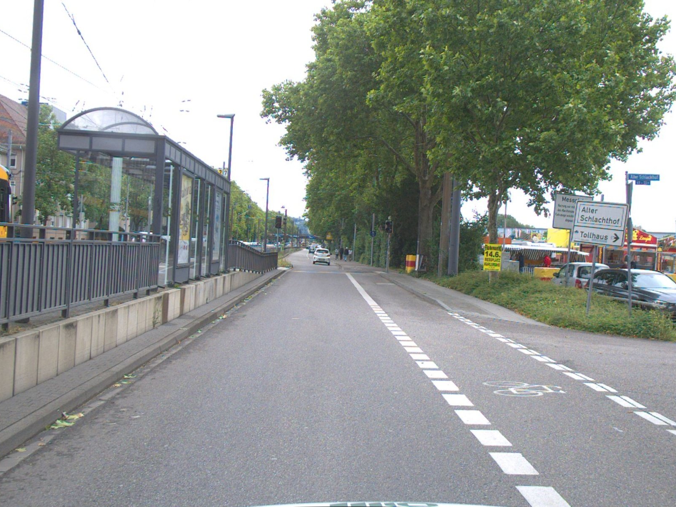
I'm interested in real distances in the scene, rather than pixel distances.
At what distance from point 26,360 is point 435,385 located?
4.19m

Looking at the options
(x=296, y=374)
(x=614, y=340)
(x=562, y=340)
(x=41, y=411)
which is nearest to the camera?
(x=41, y=411)

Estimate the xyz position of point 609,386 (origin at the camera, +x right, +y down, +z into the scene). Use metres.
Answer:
(3.14, 1.47, 7.85)

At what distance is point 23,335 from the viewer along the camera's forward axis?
6.23 metres

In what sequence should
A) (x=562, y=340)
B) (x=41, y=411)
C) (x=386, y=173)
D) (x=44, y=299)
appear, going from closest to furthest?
(x=41, y=411) → (x=44, y=299) → (x=562, y=340) → (x=386, y=173)

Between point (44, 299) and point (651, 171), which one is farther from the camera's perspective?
point (651, 171)

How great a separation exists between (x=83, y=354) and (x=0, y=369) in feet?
6.56

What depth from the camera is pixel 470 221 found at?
35.8 metres

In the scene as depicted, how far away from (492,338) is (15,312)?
8.20m

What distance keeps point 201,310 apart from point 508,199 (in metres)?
16.8

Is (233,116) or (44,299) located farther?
(233,116)

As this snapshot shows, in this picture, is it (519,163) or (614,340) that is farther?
(519,163)

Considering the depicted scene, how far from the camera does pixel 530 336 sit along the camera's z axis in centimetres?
1294

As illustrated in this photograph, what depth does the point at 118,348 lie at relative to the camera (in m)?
8.90

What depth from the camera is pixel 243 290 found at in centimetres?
2126

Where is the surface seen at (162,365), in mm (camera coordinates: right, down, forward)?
(-2204, 1347, 8633)

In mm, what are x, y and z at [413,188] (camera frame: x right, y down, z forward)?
(5168, -4218, 46606)

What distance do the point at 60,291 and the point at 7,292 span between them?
1289mm

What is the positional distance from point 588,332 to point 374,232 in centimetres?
4807

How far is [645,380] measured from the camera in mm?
8482

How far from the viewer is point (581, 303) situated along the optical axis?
58.1 ft

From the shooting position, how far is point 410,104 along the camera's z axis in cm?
2706

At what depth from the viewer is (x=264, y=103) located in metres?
39.7
